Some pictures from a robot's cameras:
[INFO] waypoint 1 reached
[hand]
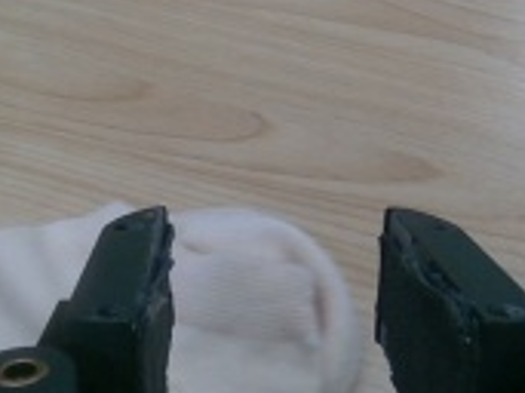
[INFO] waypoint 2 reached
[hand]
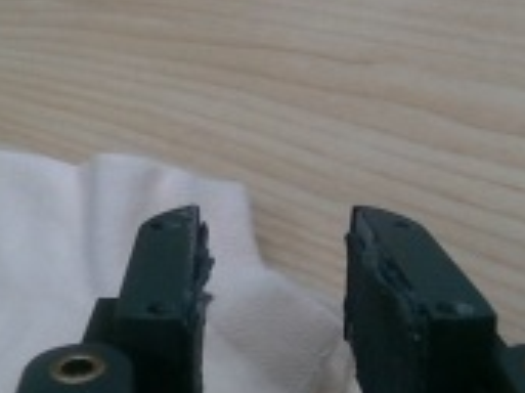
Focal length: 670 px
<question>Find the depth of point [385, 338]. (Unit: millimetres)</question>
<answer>81 millimeters.</answer>
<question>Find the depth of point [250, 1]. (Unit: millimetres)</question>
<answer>260 millimeters.</answer>
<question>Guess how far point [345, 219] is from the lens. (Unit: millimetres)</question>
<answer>183 millimeters.</answer>
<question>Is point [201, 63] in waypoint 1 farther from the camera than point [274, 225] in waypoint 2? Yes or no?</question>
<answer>Yes.</answer>
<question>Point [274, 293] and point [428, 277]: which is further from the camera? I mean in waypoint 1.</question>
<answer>Point [274, 293].</answer>
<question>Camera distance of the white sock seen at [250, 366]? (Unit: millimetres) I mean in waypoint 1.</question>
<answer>158 millimeters.</answer>
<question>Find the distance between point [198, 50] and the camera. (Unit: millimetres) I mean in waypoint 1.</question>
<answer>223 millimeters.</answer>
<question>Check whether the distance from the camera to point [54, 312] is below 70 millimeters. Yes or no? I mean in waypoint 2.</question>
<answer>No.</answer>
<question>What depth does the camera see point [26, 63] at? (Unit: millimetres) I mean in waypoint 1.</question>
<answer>226 millimeters.</answer>
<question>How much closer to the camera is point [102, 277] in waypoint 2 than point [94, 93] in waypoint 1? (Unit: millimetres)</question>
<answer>55 millimeters.</answer>
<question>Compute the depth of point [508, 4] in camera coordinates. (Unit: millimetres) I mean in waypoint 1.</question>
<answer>225 millimeters.</answer>
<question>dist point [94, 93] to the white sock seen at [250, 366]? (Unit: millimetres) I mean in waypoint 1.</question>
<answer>107 millimeters.</answer>
